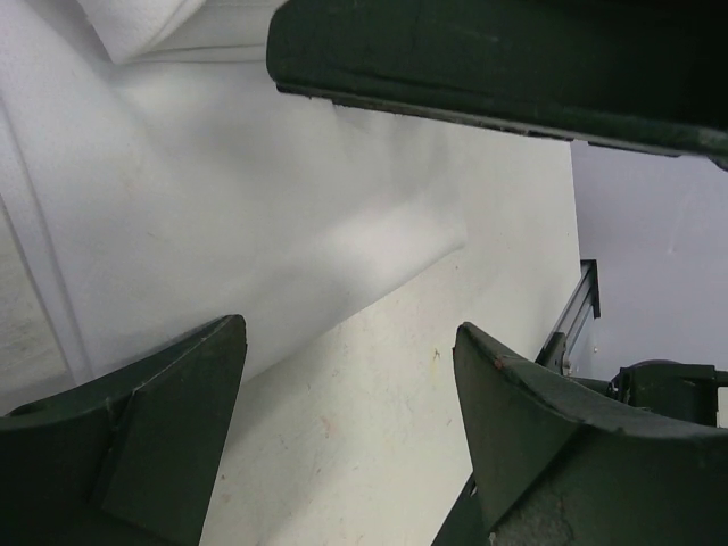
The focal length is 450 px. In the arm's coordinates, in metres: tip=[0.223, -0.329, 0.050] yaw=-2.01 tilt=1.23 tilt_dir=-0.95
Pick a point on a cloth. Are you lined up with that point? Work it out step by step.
Cloth: pixel (180, 193)
Spot straight below the gripper: (276, 326)
Offset right in the picture ≈ -0.043 m
Offset up in the picture ≈ 0.042 m
Picture right, in the arm's axes = (cos(yaw), sin(yaw)) = (cos(-2.01), sin(-2.01)) = (-0.425, -0.905)
Picture up, in the arm's axes = (-sin(yaw), cos(yaw)) = (0.905, -0.425)
Move = offset right × picture right + offset up × picture up = -0.043 × (-0.425, -0.905) + 0.042 × (0.905, -0.425) = (0.056, 0.021) m
Goal = tip + move = (0.223, -0.329) + (0.056, 0.021) = (0.279, -0.308) m
Length of the move = √(0.056² + 0.021²) = 0.060 m
Lined up (within 0.02 m)? 0.060 ≥ 0.02, so no
